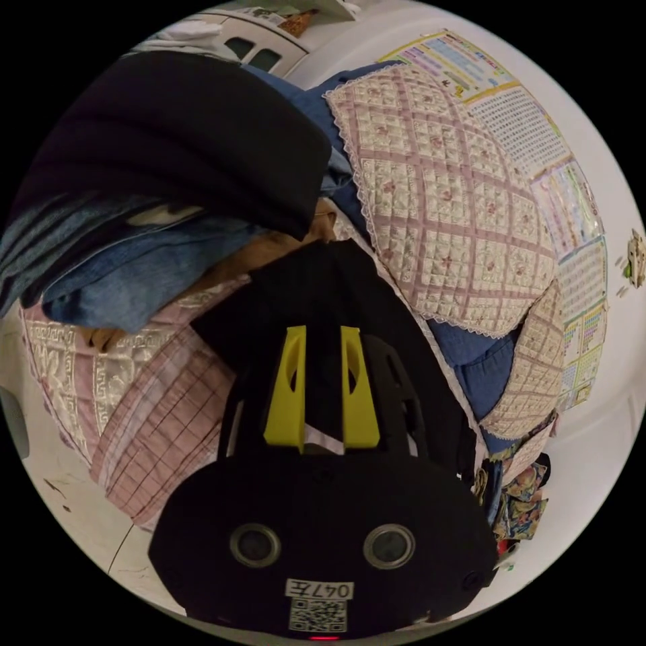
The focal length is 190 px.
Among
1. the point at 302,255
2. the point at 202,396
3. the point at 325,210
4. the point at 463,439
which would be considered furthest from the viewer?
the point at 463,439

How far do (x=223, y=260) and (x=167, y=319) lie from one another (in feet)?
0.370

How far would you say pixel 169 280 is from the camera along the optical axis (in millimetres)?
149

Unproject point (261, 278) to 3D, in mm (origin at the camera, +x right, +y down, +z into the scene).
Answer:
(-92, -72, 264)

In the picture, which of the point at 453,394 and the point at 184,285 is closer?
the point at 184,285

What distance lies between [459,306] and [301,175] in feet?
2.180

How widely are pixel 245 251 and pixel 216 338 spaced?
0.482 ft

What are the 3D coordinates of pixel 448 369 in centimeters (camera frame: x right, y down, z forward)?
(60.6, 20.3, 79.9)

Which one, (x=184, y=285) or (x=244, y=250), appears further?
(x=244, y=250)

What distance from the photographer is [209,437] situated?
6.16 inches

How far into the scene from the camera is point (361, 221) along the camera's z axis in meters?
0.545

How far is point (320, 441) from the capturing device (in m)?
0.234

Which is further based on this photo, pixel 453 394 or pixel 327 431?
pixel 453 394

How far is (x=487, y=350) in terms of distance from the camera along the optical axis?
29.43 inches

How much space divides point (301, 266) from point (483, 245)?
2.066 ft

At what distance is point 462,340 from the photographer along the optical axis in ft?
2.171

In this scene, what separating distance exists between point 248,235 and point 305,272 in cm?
11.3

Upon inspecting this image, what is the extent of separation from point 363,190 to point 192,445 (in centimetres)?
66.6

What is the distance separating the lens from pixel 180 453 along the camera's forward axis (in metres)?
0.131

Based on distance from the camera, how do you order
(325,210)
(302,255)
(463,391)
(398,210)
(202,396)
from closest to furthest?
(202,396)
(302,255)
(325,210)
(398,210)
(463,391)

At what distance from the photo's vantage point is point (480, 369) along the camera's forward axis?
76.5 centimetres

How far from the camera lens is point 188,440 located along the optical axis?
14.2cm

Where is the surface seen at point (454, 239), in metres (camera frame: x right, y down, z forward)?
(0.418, -0.283, 0.486)
